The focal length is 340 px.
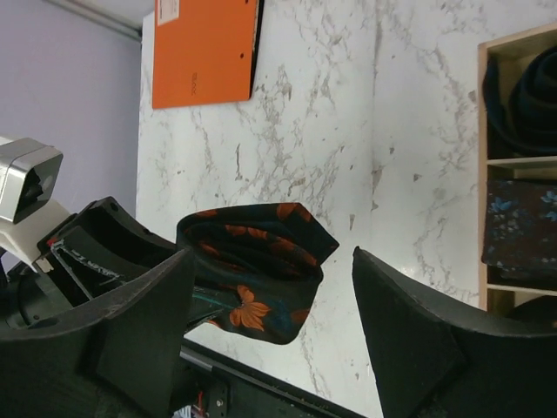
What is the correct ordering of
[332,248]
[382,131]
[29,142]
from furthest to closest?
1. [382,131]
2. [332,248]
3. [29,142]

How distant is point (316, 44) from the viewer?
484 mm

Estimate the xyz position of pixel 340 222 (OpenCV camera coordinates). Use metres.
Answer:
(0.085, 0.017, 0.454)

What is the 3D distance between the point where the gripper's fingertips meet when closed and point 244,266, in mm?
89

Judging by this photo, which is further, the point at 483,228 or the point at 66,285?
the point at 483,228

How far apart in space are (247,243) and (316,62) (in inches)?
13.50

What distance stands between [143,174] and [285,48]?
0.444 m

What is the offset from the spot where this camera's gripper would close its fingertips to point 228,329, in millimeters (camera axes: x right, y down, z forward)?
(-34, 67, 100)

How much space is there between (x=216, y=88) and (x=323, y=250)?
45.5 centimetres

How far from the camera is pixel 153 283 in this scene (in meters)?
0.103

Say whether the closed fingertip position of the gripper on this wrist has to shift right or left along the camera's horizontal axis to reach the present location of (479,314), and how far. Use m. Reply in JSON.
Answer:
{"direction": "right", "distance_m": 0.049}

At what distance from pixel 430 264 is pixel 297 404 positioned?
286 mm

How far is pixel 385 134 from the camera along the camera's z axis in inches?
16.41

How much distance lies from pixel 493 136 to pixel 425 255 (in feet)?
0.471

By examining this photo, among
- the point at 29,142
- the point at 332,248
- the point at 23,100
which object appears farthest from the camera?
the point at 23,100

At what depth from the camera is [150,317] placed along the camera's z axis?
97mm

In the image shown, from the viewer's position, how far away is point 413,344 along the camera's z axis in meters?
0.083

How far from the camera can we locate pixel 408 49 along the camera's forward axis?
40.1 cm

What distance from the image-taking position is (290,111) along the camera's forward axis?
51.1cm

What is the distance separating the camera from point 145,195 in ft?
2.533

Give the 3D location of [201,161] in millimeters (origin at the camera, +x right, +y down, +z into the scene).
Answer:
(-143, -91, 644)

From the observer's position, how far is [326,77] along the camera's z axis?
472 millimetres

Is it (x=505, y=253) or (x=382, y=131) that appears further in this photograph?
(x=382, y=131)

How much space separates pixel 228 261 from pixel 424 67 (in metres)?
0.323

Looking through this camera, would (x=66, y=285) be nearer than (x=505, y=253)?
Yes

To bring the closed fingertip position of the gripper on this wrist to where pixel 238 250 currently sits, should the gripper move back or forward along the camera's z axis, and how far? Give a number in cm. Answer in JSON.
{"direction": "forward", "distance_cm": 9.2}

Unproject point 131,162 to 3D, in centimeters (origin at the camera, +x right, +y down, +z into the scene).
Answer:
(-37.0, -12.1, 86.4)
